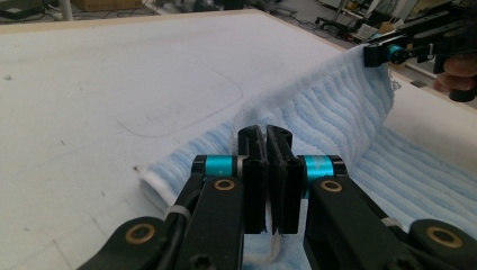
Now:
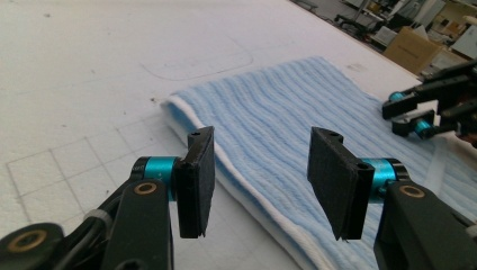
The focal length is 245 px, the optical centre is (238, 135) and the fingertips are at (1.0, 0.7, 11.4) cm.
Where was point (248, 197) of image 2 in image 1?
out of view
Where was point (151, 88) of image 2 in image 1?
[133, 152]
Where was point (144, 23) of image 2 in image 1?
[120, 68]
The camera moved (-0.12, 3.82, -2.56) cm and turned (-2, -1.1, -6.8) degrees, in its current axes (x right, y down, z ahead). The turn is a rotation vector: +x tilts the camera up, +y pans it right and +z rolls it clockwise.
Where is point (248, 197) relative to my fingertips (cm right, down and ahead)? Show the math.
In image 1: out of view, so can't triangulate
Depth by eye: about 15.8 cm
Right of the camera = (x - centre x) * depth / focal length = (248 - 238) * 15.8 / 245 = 0.6 cm
Down from the camera = (y - centre y) * depth / focal length = (197 - 135) * 15.8 / 245 = 4.0 cm
Offset = (right, down, depth) - fingertips = (0.6, 4.0, 15.8) - (1.0, 0.7, 11.4) = (-0.4, 3.3, 4.4) cm
Between the fingers? no
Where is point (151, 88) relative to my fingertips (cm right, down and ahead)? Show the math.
In image 1: (133, 152)
Lens distortion: small
Corrected for the turn = (133, 152) rotated by (2, 1.1, 6.8) degrees = (138, 131)
Parallax in y = 131 - 88 = 43 px
Pixels from centre = 131 - 135 = -4 px
Depth = (focal length * move down - pixels from centre * move ahead) / parallax = (245 * 3.82 - (-4) * (-2.56)) / 43 = (935.9 - 10.24) / 43 = 925.66 / 43 = 21.5 cm
Right of the camera = (x - centre x) * depth / focal length = (151 - 238) * 21.5 / 245 = -7.6 cm
Down from the camera = (y - centre y) * depth / focal length = (88 - 135) * 21.5 / 245 = -4.1 cm
Offset = (right, down, depth) - fingertips = (-7.6, -4.1, 21.5) - (1.0, 0.7, 11.4) = (-8.6, -4.8, 10.1) cm
Between the fingers? no
